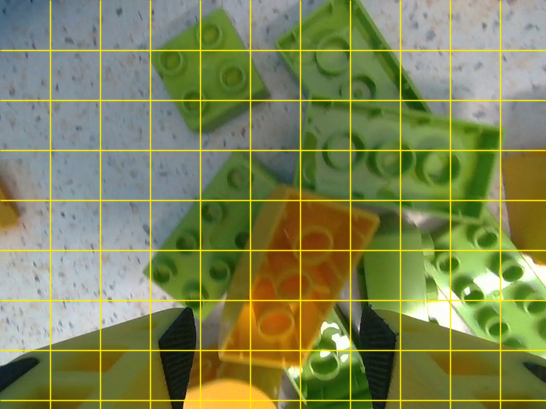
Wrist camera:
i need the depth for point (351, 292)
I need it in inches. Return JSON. {"value_in": 6}
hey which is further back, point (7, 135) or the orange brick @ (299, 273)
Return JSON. {"value": "point (7, 135)"}
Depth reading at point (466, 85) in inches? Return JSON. {"value_in": 5}
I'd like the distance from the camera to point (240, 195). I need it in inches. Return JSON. {"value_in": 5}
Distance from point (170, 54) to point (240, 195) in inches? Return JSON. {"value_in": 2}
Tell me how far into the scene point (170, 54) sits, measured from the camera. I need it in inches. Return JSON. {"value_in": 5}
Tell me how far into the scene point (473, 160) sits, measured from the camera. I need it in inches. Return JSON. {"value_in": 4}
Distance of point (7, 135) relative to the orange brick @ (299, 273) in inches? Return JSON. {"value_in": 6}
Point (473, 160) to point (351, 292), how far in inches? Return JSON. {"value_in": 3}
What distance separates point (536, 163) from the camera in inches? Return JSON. {"value_in": 4}
